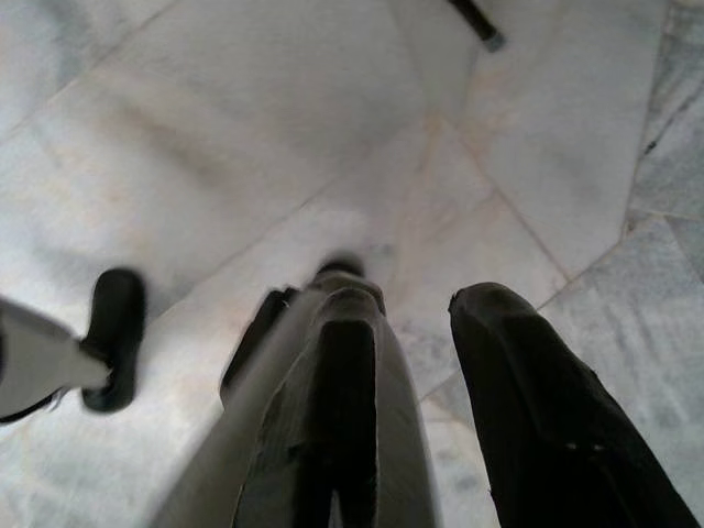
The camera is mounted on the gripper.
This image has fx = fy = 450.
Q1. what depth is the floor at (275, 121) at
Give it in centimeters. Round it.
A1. 61 centimeters

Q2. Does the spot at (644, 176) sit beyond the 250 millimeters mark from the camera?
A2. yes

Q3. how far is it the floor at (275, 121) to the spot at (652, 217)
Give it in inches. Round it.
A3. 22 inches

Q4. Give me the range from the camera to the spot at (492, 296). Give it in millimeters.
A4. 88 millimeters

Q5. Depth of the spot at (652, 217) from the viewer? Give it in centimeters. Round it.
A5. 64 centimeters

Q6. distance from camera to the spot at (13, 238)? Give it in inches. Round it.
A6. 24 inches

